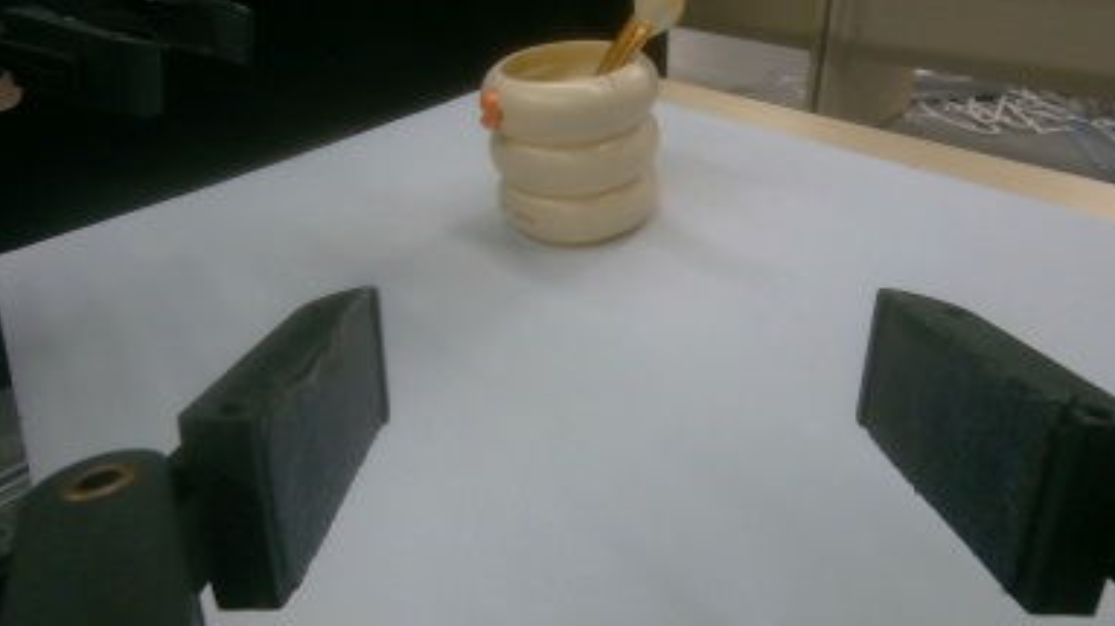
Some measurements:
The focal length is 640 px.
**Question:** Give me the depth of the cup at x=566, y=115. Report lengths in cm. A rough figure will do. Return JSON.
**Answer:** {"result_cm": 33}

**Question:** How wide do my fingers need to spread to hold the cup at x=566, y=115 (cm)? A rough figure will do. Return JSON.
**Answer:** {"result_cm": 10}

